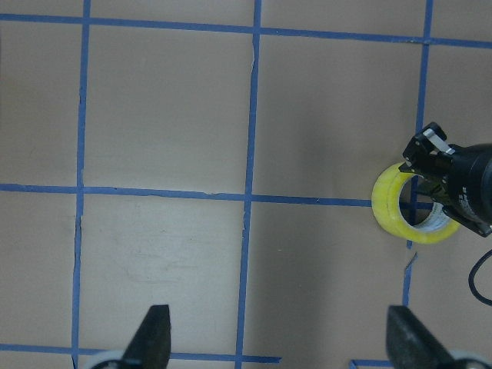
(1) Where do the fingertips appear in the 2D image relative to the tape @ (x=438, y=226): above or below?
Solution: below
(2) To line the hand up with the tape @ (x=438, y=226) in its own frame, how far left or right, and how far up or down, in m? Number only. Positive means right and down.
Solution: (0.245, 0.032)
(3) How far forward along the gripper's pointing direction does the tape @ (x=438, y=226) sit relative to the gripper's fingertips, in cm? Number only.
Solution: 31.9
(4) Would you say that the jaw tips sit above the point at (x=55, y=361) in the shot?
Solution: yes
